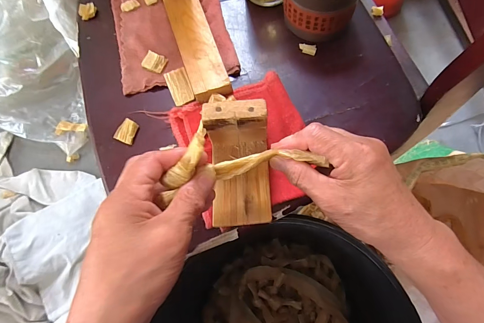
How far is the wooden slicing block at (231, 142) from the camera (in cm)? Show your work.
Endpoints: (233, 100), (244, 225)
Actual span ≈ 12.2 cm
Span in pixels = sqrt((244 - 233)^2 + (225 - 100)^2) = 125 px
Focal length ≈ 290 px
Depth = focal length * actual span / span in pixels = 290 * 12.2 / 125 = 28.3 cm
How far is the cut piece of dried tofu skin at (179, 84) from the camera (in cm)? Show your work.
Endpoints: (173, 70), (185, 104)
Actual span ≈ 4.6 cm
Span in pixels = sqrt((185 - 173)^2 + (104 - 70)^2) = 36 px
Depth = focal length * actual span / span in pixels = 290 * 4.6 / 36 = 37.1 cm
